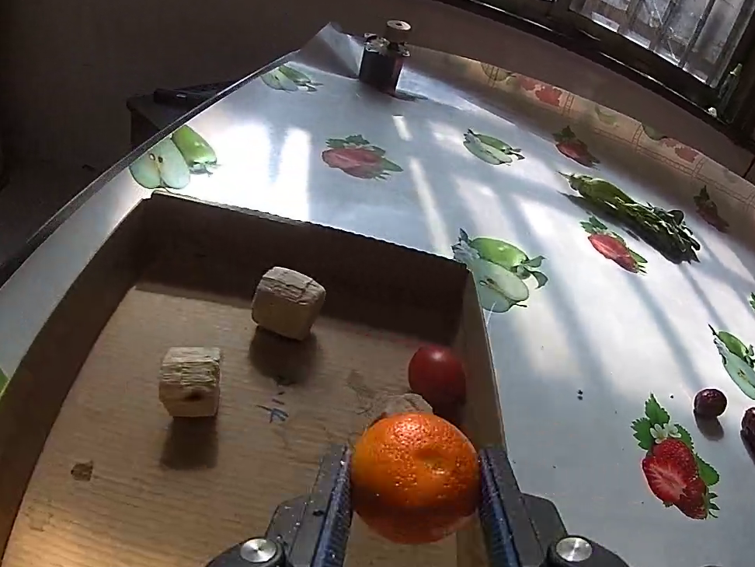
For a person facing the camera, which one is on their right, the red tomato at (437, 375) or the dark round fruit at (709, 404)?
A) the dark round fruit
B) the red tomato
Answer:
B
If the camera's far clipping plane were pulled steadily inward, which of the red tomato at (437, 375) or the orange at (415, 467) would get clipped first?
A) the red tomato
B) the orange
Answer:
A
Suppose a bug flipped the camera feed horizontally. Would the orange at (415, 467) then show up to the right or left of the dark round fruit at (709, 404)?
A) left
B) right
Answer:
B
